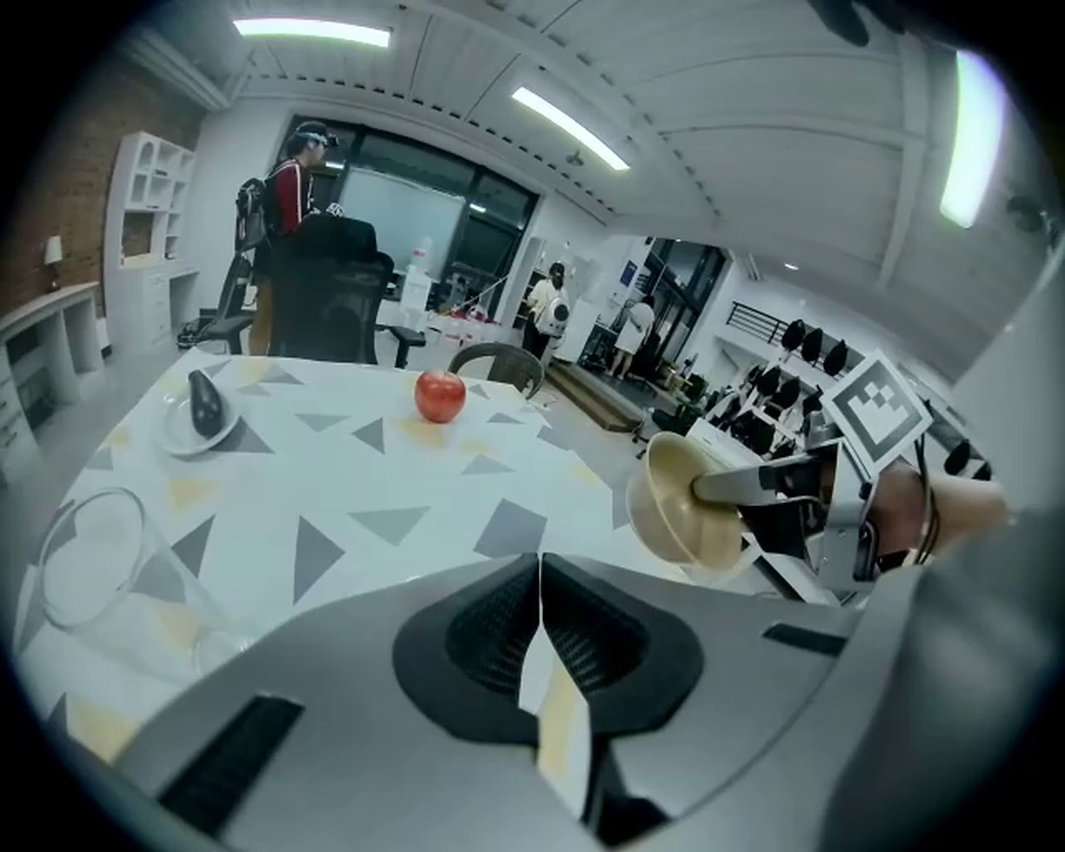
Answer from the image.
<question>Is the width of the red apple above 20 centimeters?</question>
<answer>no</answer>
<question>Who's closer to the camera, the red apple or the tan bowl?</question>
<answer>That would be the tan bowl.</answer>
